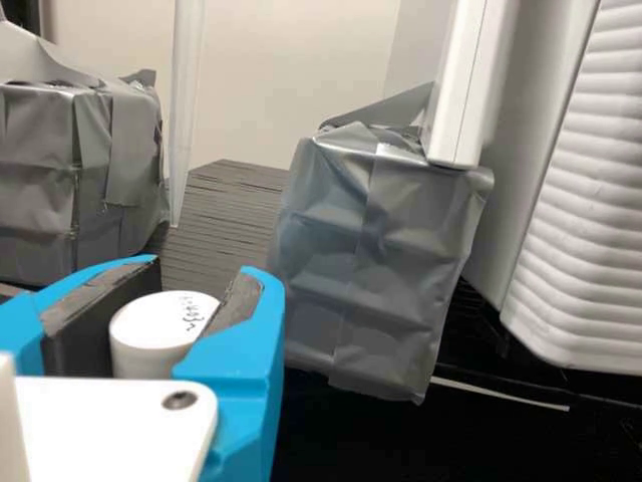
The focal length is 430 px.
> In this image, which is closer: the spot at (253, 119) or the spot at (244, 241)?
The spot at (244, 241) is in front.
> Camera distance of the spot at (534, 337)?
It's roughly 19.1 cm from the lens.
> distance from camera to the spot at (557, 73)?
Approximately 19.2 cm.
